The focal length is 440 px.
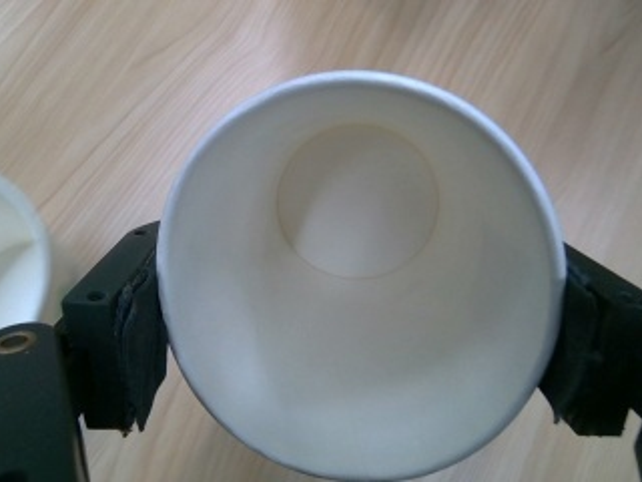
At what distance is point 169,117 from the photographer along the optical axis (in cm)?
22.0

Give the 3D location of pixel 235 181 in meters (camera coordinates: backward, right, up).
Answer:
(-0.095, -0.019, 0.013)

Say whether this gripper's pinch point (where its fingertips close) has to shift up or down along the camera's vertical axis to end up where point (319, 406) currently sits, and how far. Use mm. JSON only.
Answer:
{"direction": "down", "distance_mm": 27}

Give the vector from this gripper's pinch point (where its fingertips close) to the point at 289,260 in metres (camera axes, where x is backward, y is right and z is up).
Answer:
(-0.025, -0.011, 0.001)

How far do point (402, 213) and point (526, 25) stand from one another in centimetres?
20.9

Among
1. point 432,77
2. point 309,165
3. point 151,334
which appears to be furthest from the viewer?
point 432,77

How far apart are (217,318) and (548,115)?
249 millimetres

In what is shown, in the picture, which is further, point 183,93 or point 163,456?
point 183,93

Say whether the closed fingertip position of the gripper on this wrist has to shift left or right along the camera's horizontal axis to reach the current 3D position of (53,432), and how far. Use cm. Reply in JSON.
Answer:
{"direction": "left", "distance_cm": 3.2}

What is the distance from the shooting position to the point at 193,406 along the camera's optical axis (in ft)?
0.637

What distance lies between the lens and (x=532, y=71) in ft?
0.882

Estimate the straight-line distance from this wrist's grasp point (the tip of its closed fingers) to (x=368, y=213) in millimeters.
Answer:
34

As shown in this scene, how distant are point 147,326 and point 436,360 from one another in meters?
0.061

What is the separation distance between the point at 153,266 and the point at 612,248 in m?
0.259

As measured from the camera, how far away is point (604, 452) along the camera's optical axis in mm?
227

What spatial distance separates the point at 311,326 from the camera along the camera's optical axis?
0.371ft

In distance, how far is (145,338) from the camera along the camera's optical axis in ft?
0.251

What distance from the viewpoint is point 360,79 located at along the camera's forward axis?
0.230 ft

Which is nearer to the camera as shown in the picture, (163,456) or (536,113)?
(163,456)

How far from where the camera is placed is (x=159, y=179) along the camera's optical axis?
0.213 metres

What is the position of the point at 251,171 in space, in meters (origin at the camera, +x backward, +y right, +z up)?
(-0.100, -0.016, 0.016)

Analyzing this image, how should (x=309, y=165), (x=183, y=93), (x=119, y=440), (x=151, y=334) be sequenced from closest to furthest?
(x=151, y=334) → (x=309, y=165) → (x=119, y=440) → (x=183, y=93)

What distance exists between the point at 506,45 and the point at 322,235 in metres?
0.204

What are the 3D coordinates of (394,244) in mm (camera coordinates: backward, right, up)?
(-144, 23, -1)

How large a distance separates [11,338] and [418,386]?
7.7cm

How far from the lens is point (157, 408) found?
0.191 metres
